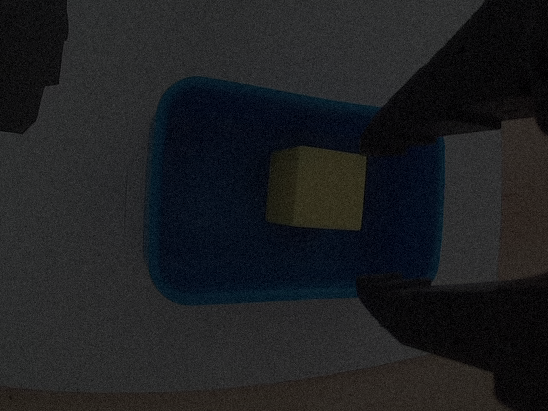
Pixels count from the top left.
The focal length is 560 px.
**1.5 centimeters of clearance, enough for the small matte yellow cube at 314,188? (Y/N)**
N

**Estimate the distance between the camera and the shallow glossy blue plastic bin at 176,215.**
Roughly 24.4 centimeters.

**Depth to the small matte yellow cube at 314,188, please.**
About 23.2 centimeters.

